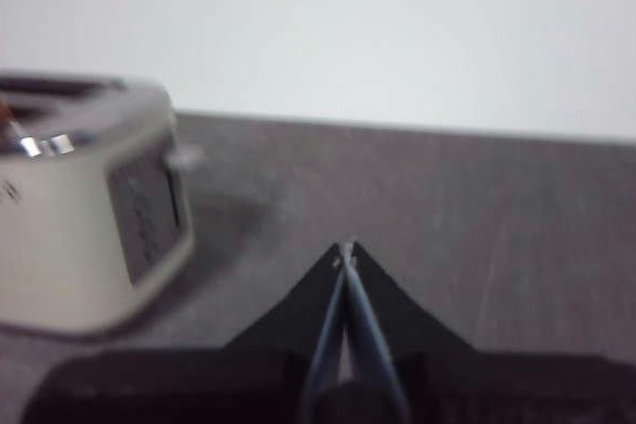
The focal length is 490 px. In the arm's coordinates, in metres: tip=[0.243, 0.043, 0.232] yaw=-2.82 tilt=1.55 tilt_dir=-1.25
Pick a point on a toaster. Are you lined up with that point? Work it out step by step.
Toaster: at (88, 206)
Going straight down, the gripper lands: below the picture
Gap right in the picture ≈ -0.174 m
Gap up in the picture ≈ 0.199 m
Picture right, in the arm's axes = (cos(yaw), sin(yaw)) = (cos(-2.82), sin(-2.82)) = (-0.949, -0.316)
Picture up, in the arm's axes = (-sin(yaw), cos(yaw)) = (0.316, -0.949)
Move = gap right × picture right + gap up × picture up = -0.174 × (-0.949, -0.316) + 0.199 × (0.316, -0.949) = (0.228, -0.134) m
Goal = tip + move = (0.243, 0.043) + (0.228, -0.134) = (0.471, -0.091) m
Length of the move = √(0.228² + (-0.134)²) = 0.264 m
Lined up (within 0.02 m)? 0.264 ≥ 0.02, so no
